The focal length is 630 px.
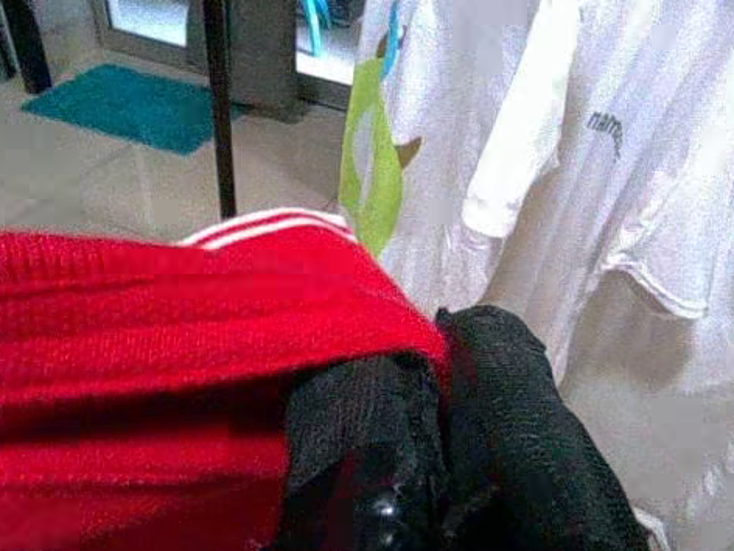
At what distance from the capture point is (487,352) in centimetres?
7.5

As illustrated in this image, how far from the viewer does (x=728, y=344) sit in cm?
65.2

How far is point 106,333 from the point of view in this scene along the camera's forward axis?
7.1cm

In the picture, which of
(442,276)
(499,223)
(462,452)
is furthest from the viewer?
(442,276)

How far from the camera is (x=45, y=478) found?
78 mm

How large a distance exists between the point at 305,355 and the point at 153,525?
39 millimetres

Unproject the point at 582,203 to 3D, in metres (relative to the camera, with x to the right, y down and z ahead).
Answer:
(0.205, -0.068, 0.588)

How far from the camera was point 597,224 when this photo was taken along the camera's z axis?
57.6 cm

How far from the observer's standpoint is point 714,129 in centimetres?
48.4

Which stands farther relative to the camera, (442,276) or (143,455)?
(442,276)

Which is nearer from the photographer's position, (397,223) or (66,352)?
(66,352)

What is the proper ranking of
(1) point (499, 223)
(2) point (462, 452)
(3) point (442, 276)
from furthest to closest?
(3) point (442, 276), (1) point (499, 223), (2) point (462, 452)

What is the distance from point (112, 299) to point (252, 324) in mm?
16

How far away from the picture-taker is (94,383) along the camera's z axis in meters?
0.070

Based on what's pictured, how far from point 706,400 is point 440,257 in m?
0.344

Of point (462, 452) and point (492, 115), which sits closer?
point (462, 452)

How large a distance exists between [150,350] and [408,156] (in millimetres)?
650

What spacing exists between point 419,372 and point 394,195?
0.668 metres

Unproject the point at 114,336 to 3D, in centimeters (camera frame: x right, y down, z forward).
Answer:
(-2.9, 0.7, 7.1)

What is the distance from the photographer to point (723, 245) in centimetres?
61.1

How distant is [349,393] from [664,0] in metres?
0.534

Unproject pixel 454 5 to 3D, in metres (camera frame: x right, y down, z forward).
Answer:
(0.083, -0.255, 0.584)

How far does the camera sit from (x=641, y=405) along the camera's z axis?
77.3cm
